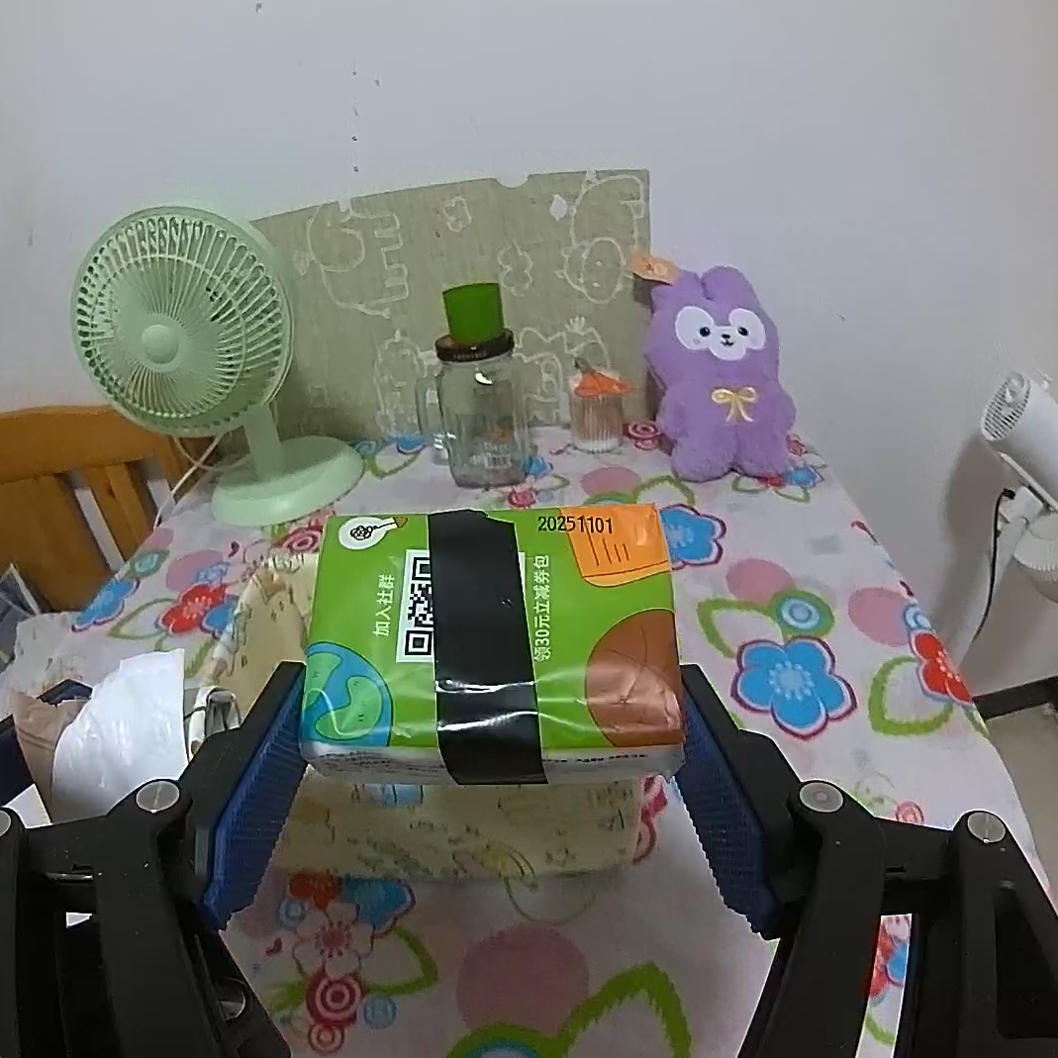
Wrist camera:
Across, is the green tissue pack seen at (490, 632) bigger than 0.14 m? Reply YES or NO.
NO

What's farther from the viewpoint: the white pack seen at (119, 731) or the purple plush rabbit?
The purple plush rabbit

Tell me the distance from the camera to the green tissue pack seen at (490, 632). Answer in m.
0.109 m

